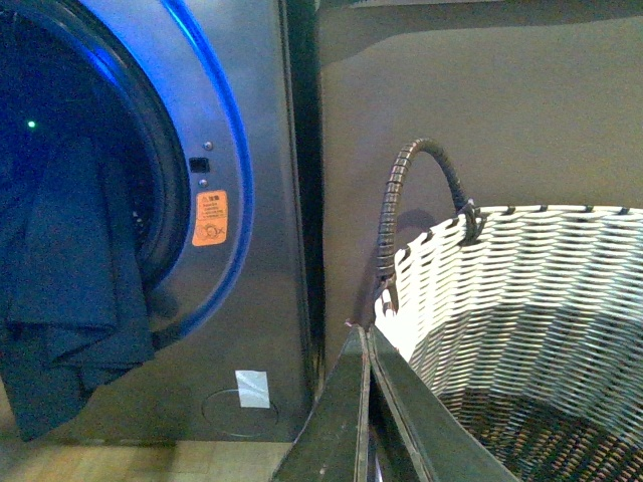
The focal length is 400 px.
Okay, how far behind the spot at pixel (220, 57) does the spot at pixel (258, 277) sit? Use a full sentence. How much farther the spot at pixel (258, 277) is than the spot at pixel (220, 57) from the camera: 12.0 cm.
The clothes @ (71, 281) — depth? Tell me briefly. Measured from the camera, the clothes @ (71, 281) are 43.3 cm away.
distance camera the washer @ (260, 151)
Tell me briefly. From the lens, the washer @ (260, 151) is about 38.2 cm away.
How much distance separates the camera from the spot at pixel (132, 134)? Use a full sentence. In camera coordinates, the spot at pixel (132, 134) has a depth of 39.3 cm.
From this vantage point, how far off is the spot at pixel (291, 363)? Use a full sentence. The spot at pixel (291, 363) has a depth from the camera of 52.6 cm.
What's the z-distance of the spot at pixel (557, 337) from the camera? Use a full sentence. The spot at pixel (557, 337) is at a depth of 46.8 cm.
